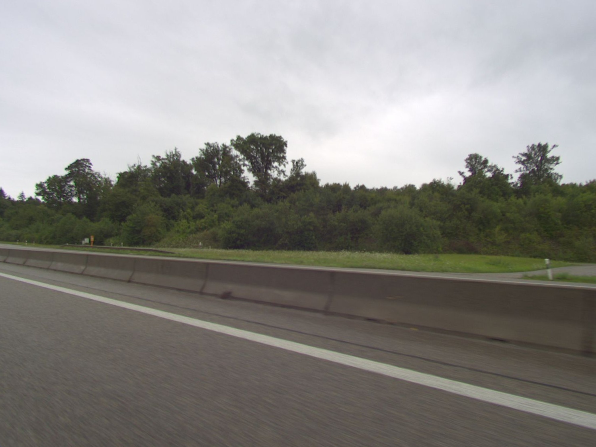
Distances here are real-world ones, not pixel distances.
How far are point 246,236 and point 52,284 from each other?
215ft

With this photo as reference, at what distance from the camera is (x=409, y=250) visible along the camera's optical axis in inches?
2017

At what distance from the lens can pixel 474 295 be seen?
6.01m

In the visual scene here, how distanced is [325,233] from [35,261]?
204 feet

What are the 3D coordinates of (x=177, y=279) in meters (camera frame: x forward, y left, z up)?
(11.12, 3.39, -1.52)

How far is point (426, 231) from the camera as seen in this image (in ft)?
170

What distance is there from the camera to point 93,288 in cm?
1148

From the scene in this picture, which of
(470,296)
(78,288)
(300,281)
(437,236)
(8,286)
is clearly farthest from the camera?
(437,236)

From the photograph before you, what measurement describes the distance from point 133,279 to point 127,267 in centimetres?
70

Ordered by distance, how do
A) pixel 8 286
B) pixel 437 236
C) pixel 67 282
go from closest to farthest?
pixel 8 286 < pixel 67 282 < pixel 437 236

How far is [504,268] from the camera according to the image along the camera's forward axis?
32971mm

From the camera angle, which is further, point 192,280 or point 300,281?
point 192,280

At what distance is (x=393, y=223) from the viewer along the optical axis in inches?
2049

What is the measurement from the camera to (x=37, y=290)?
10988 millimetres

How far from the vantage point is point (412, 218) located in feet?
171

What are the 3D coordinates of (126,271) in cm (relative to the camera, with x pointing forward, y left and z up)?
(1313, 567, -156)

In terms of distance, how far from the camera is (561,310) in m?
5.28

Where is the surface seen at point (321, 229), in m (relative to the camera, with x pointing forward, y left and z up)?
(79.56, -4.60, -1.19)

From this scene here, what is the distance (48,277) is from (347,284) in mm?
12338

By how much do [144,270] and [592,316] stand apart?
11.2 meters

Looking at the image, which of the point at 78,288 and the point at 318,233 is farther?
the point at 318,233

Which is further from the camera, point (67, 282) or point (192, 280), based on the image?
point (67, 282)

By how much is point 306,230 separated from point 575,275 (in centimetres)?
5985
